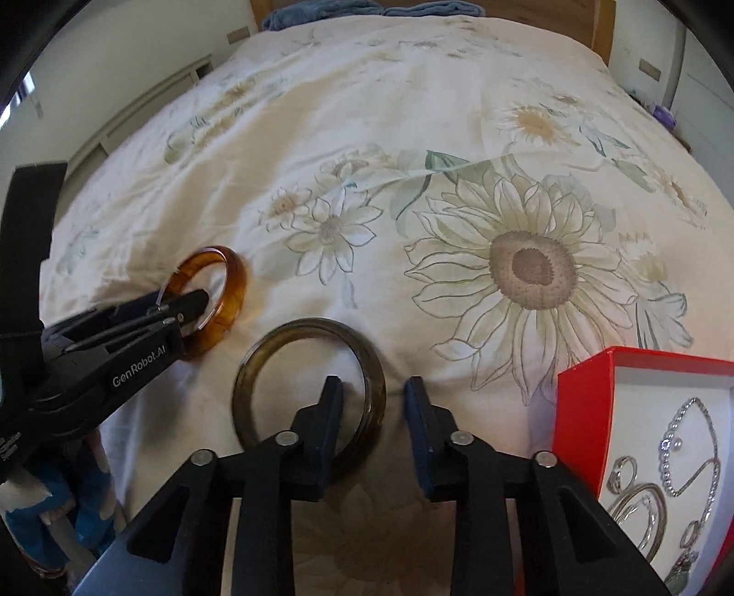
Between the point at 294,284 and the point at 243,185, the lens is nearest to the point at 294,284.
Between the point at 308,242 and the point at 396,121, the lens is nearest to the point at 308,242.
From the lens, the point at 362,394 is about 4.3 inches away.
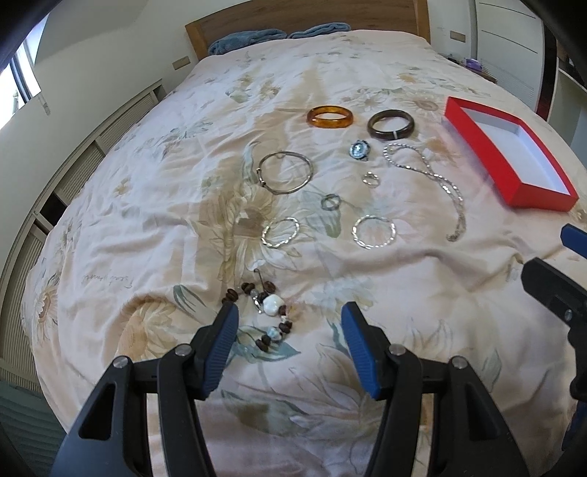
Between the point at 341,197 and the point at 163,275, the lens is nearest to the point at 163,275.
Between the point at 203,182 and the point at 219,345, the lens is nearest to the point at 219,345.
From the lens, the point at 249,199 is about 9.5 inches away.
